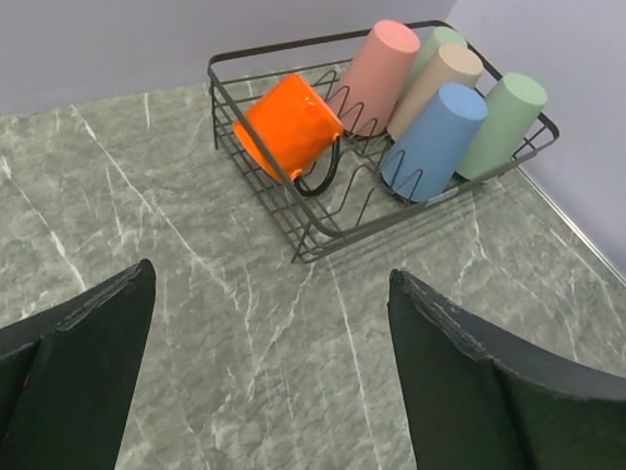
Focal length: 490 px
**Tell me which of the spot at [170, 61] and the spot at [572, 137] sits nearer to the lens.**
The spot at [170, 61].

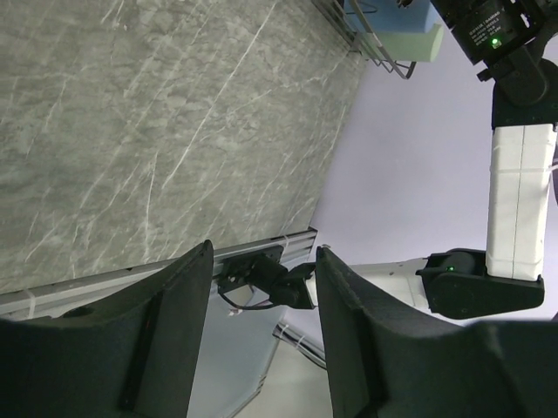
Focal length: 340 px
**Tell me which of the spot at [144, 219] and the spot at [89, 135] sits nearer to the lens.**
The spot at [89, 135].

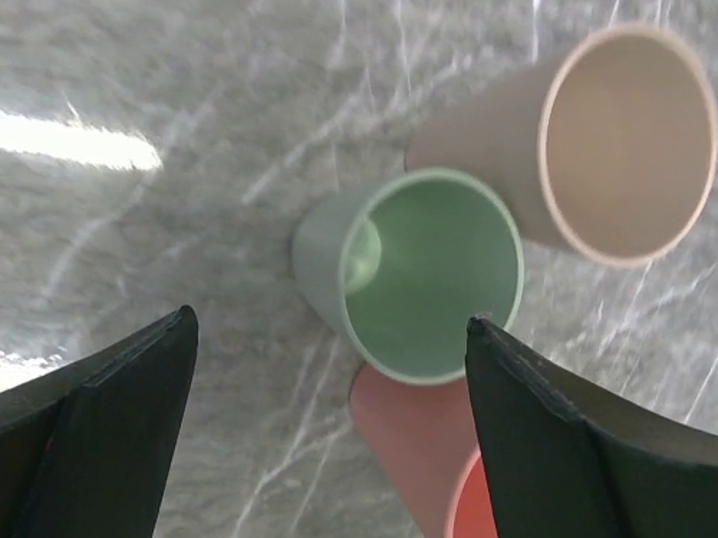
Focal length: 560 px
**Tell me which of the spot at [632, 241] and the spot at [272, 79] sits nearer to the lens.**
The spot at [632, 241].

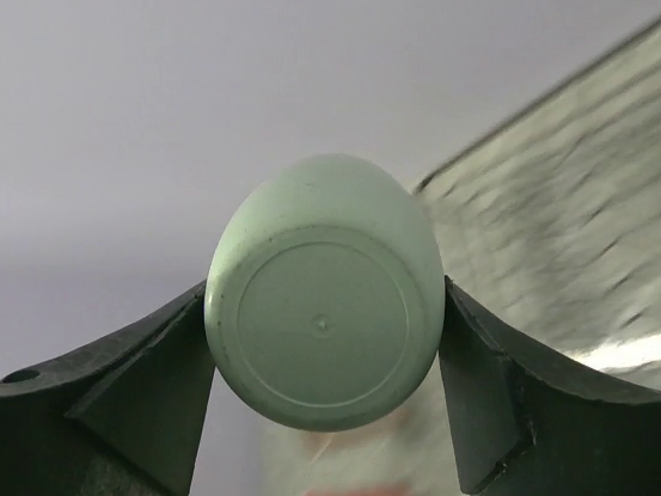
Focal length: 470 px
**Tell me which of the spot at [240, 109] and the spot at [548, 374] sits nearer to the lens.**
The spot at [548, 374].

